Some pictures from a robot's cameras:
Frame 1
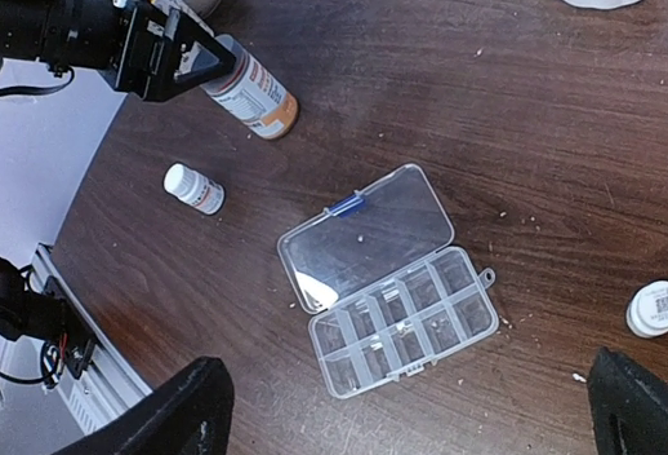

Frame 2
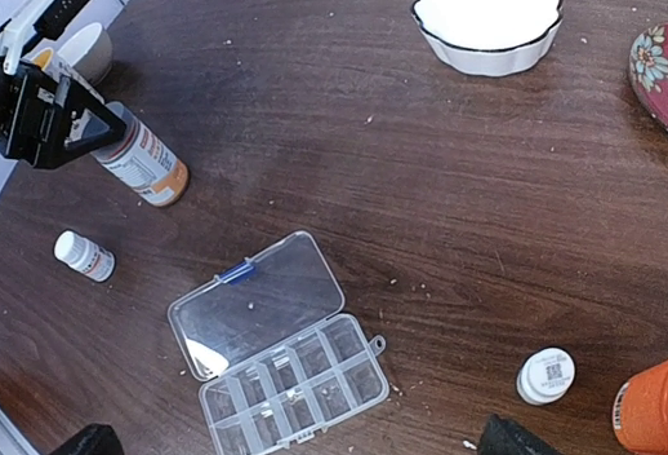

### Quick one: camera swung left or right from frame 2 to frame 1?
left

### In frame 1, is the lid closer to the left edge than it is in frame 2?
no

